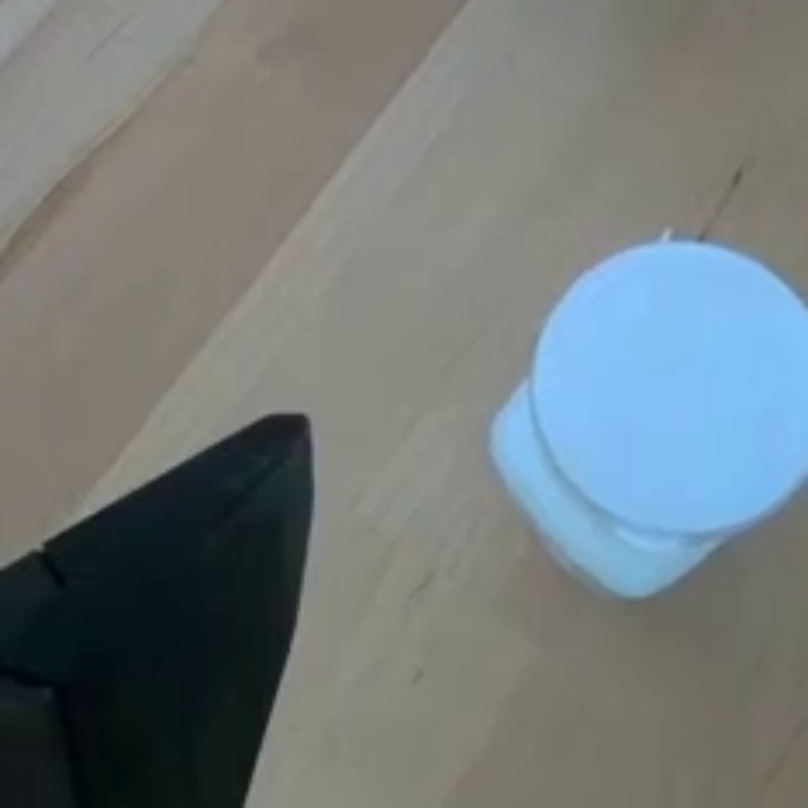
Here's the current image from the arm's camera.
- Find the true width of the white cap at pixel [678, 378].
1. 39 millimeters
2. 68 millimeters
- 1
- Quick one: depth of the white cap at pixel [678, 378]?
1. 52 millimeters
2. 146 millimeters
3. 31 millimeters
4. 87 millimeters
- 2
